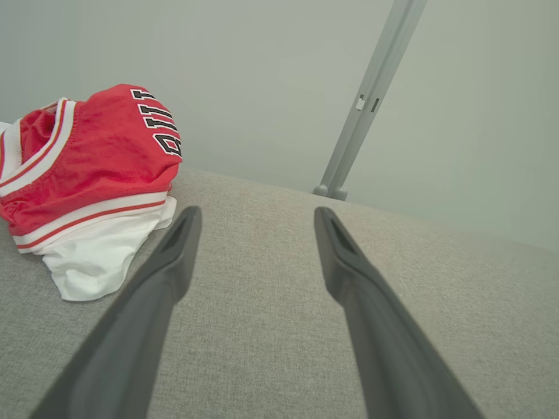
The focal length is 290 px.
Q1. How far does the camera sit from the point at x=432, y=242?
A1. 0.443 meters

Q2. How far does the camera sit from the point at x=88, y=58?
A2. 0.522 meters

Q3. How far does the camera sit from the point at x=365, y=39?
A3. 0.603 meters

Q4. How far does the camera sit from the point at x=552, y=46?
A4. 0.643 meters

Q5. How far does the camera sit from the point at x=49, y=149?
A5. 0.220 meters

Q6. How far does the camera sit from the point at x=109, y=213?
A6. 0.228 meters

